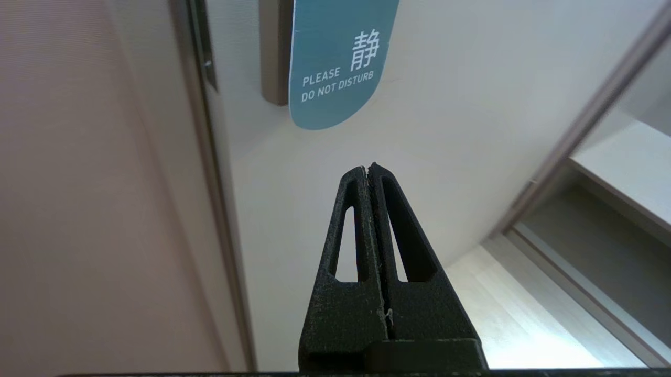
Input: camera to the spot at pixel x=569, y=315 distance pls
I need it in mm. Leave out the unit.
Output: 1113
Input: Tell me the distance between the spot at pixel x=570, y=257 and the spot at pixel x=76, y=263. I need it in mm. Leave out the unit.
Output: 1375
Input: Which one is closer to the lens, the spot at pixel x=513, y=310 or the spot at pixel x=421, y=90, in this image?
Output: spot at pixel x=421, y=90
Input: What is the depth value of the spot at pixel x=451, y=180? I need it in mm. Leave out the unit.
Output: 660
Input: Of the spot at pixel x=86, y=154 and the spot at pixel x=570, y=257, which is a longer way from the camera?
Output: spot at pixel x=570, y=257
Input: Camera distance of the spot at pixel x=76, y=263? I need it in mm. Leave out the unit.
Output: 362
